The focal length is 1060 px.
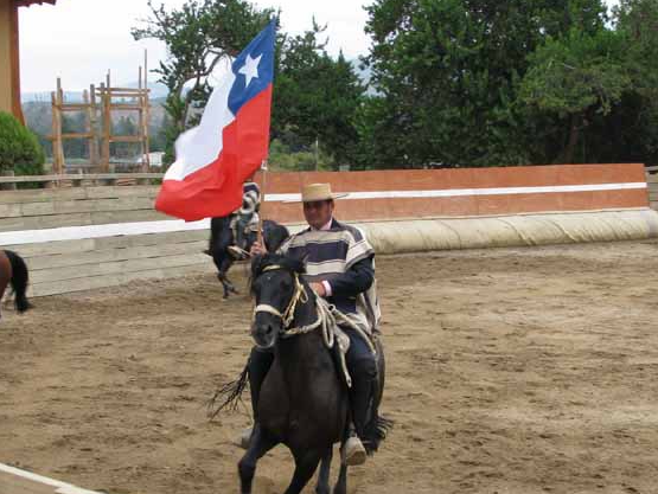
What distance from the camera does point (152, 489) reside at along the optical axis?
6906 mm

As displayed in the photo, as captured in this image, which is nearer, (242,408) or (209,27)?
(242,408)

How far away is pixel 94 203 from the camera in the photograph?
1764 centimetres

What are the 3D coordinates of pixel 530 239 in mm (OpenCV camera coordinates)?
(4252, -148, 22341)

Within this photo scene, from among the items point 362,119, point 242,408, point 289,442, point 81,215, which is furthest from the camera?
point 362,119

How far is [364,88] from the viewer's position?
44038 mm

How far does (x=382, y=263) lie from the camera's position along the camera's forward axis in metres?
20.0

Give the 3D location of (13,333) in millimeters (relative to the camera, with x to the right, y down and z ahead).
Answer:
(-3985, 1093, 13276)

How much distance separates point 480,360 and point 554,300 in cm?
463

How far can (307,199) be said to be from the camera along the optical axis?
251 inches

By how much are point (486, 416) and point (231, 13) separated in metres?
37.1

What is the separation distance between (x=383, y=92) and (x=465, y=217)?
48.5ft

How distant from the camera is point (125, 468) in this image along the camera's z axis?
7365mm

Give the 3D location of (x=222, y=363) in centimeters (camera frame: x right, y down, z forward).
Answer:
(-114, 124, 1123)

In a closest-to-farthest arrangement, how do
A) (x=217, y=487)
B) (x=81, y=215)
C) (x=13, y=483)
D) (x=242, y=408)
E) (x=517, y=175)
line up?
(x=13, y=483)
(x=217, y=487)
(x=242, y=408)
(x=81, y=215)
(x=517, y=175)

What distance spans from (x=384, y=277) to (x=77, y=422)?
32.6ft

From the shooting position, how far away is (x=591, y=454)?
7.66 meters

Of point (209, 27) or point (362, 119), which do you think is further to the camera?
point (209, 27)

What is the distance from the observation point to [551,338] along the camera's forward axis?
1255 centimetres

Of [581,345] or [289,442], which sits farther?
[581,345]

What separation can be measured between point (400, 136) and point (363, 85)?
8967 millimetres

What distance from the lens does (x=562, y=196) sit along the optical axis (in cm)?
2357

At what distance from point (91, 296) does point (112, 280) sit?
1.10 metres
